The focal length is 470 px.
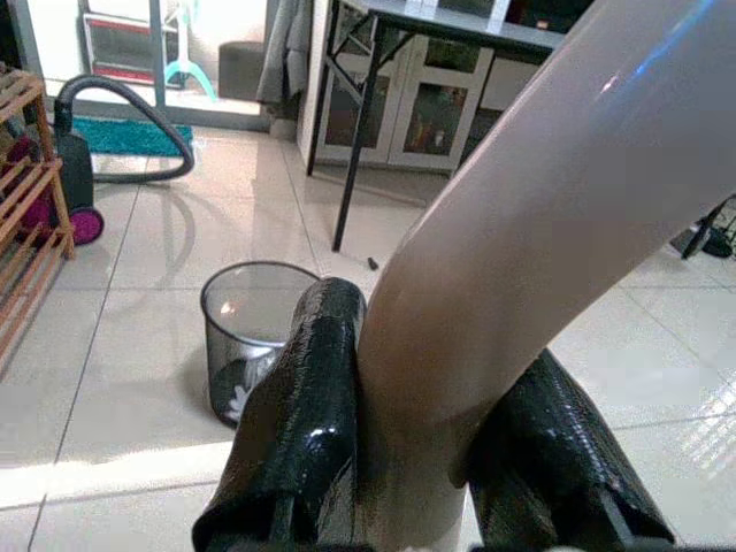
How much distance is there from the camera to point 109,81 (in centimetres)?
114.4

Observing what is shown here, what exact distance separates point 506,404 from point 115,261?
4.159 ft

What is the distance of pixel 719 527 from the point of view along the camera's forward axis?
903 millimetres

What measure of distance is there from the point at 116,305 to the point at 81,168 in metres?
0.342

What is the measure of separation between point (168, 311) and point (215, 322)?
11.34 inches

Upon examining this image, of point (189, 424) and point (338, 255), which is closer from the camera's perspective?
point (189, 424)

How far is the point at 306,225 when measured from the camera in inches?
57.49

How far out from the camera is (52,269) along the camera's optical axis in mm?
1074

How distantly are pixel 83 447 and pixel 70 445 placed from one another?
0.83 inches

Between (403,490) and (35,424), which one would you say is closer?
(403,490)

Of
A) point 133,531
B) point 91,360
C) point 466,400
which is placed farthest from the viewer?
point 91,360

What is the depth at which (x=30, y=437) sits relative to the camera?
2.547 feet

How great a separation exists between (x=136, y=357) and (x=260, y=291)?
29.1 centimetres

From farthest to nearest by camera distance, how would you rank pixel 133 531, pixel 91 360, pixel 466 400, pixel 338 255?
1. pixel 338 255
2. pixel 91 360
3. pixel 133 531
4. pixel 466 400

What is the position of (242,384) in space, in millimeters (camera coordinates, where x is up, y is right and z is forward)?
(-190, -216, 794)

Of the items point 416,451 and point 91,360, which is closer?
point 416,451

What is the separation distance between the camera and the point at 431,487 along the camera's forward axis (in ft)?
0.229

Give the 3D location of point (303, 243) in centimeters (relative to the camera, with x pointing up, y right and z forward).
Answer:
(8.5, -19.5, 138.3)

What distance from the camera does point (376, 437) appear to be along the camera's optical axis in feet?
0.219

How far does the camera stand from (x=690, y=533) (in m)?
0.880

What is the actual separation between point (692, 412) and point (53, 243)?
1.565 m

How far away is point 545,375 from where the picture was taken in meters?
0.062

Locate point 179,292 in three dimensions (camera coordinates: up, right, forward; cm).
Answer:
(-4.8, -44.8, 110.8)
